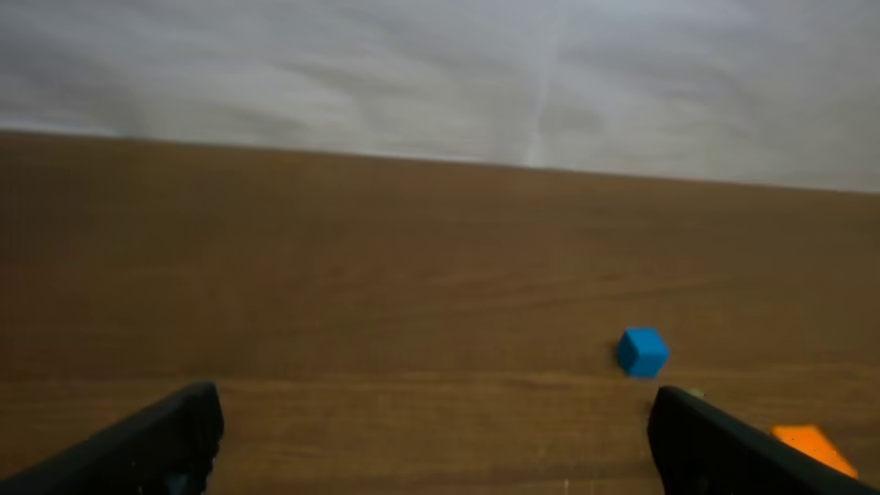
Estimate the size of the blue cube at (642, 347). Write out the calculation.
Actual size: about 3.9 cm
Endpoints: (642, 327), (642, 377)
Size in pixels = 377 - 327 = 50 px
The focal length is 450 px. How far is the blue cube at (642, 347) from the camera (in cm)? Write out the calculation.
Distance = focal length * actual size / size in pixels = 450 * 3.9 / 50 = 35.1 cm
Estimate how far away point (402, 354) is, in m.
0.338
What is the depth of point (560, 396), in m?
0.326
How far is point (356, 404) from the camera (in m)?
0.297
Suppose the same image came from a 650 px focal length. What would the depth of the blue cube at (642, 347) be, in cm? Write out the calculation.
Distance = focal length * actual size / size in pixels = 650 * 3.9 / 50 = 50.7 cm
